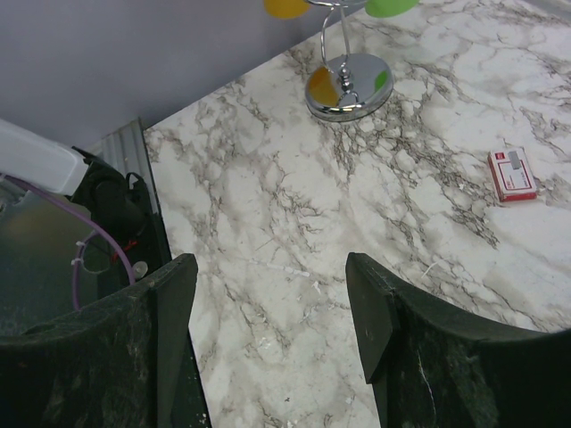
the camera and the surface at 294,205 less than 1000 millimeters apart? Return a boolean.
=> True
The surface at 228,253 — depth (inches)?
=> 19.7 inches
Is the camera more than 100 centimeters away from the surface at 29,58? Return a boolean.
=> False
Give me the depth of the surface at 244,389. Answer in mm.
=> 397 millimeters
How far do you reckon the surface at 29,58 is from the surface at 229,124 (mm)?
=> 356 millimeters
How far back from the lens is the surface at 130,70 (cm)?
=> 67.2 centimeters
